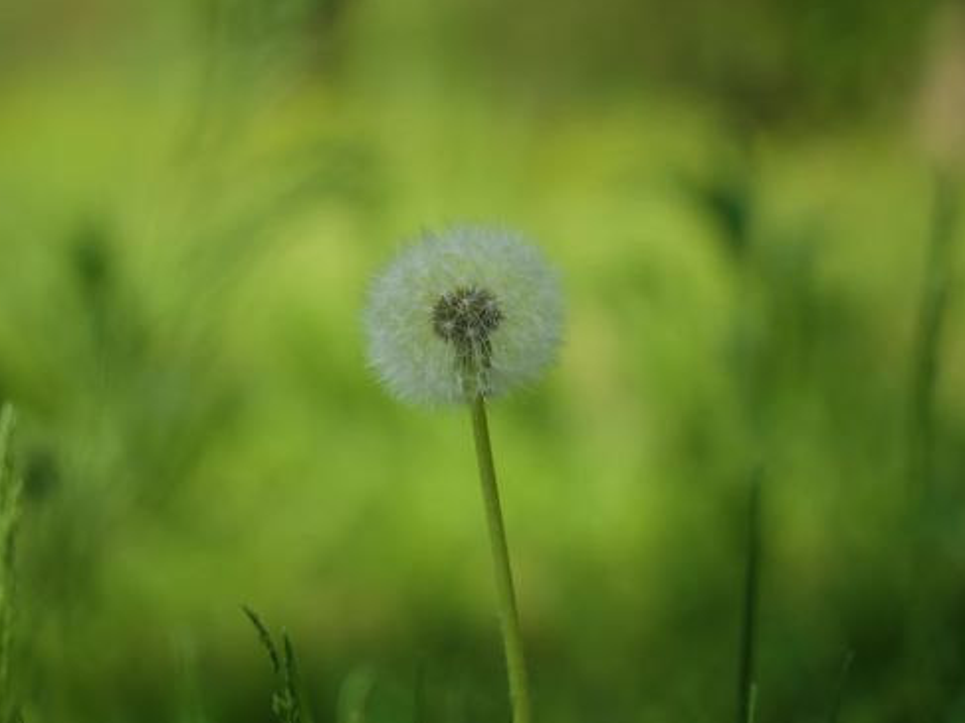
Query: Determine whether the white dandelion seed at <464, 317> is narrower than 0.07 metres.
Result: Yes.
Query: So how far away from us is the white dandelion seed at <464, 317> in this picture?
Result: 47.0 centimetres.
